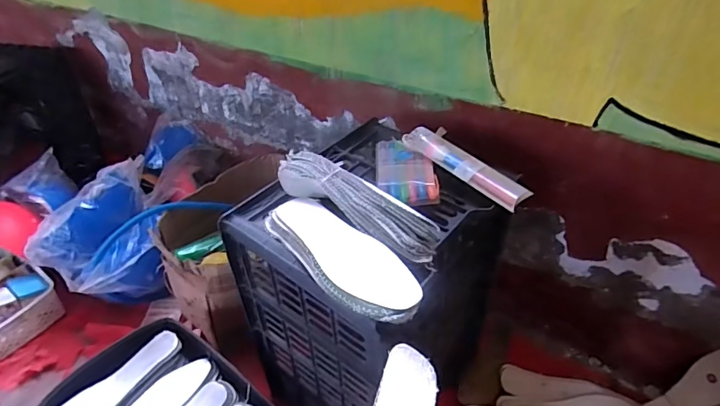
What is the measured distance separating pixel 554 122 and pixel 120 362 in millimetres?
832

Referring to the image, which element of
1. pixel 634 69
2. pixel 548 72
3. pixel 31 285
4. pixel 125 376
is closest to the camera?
pixel 634 69

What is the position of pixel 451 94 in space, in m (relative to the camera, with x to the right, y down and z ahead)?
(0.160, -0.189, 0.784)

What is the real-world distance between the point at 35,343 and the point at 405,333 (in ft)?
2.900

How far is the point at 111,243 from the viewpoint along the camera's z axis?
0.957 meters

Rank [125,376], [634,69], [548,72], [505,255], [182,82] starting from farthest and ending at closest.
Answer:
[182,82] > [505,255] > [125,376] > [548,72] > [634,69]

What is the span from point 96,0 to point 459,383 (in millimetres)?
1285

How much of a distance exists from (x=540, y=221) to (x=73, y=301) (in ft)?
3.375

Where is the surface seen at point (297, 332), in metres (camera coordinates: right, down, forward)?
(-0.090, 0.187, 0.652)

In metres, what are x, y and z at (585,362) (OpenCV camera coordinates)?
(0.463, 0.327, 0.927)

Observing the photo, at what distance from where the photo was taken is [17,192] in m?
1.121

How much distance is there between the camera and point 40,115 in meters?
1.452

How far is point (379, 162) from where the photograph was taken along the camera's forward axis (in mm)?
664

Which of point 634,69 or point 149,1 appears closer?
point 634,69

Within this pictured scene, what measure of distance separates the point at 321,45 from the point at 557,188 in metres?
0.518

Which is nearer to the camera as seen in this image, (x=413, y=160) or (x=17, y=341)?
(x=413, y=160)

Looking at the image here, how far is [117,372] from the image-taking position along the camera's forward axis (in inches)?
30.24

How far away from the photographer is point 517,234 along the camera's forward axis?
0.868 meters

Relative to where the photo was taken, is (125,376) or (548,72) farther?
(125,376)

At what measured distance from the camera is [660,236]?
72.4 cm

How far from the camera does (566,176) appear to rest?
0.759 meters

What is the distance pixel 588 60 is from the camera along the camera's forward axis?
25.39 inches

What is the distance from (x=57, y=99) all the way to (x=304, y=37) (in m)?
1.017
